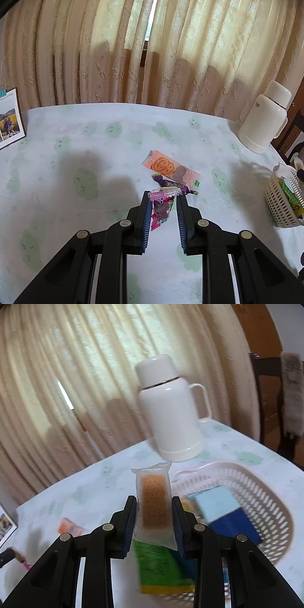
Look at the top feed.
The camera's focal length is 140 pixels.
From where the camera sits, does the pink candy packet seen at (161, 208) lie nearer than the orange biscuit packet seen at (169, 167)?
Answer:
yes
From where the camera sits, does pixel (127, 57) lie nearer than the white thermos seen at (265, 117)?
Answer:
no
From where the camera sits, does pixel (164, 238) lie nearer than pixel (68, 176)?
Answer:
yes
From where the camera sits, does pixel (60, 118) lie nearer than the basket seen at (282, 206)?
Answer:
no
